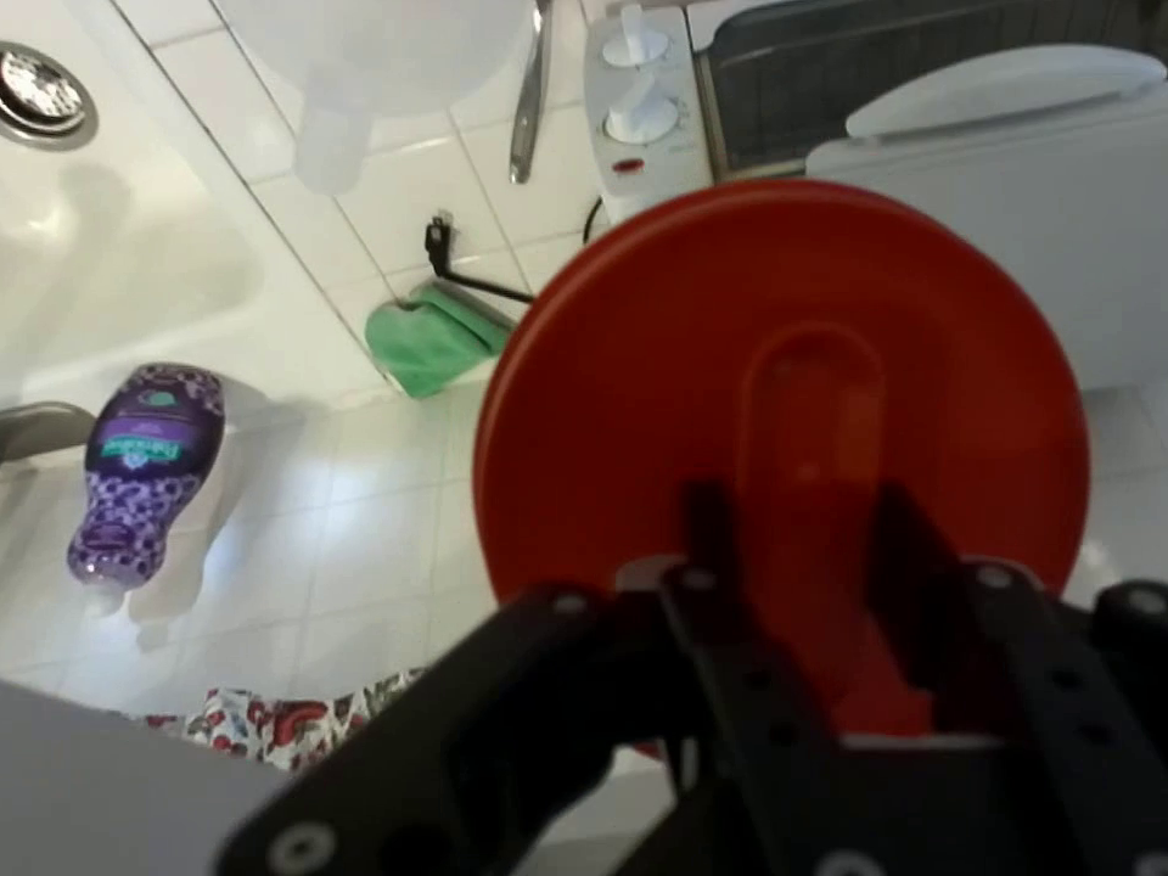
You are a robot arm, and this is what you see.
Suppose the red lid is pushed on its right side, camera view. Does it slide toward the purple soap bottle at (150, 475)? Yes
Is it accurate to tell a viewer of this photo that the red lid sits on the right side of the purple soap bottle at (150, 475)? Yes
